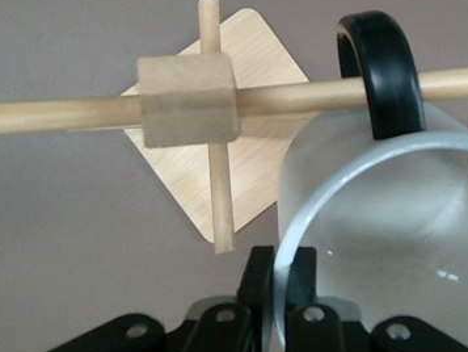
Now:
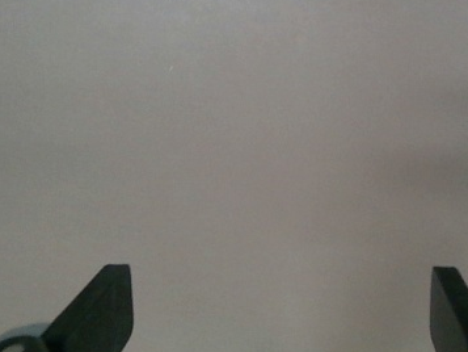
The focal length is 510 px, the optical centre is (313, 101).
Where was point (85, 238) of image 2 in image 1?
out of view
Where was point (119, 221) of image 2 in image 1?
out of view
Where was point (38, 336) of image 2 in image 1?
on the gripper
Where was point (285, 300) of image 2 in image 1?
out of view
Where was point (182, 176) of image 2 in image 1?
out of view
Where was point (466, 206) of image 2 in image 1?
out of view
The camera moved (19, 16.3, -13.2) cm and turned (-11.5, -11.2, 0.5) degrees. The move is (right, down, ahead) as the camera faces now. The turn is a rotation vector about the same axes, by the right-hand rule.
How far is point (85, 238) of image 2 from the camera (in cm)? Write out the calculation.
In image 1: out of view, so can't triangulate
Depth by eye ≈ 68.1 cm
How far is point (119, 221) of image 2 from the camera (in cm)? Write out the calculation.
In image 1: out of view, so can't triangulate
Depth by eye ≈ 67.3 cm
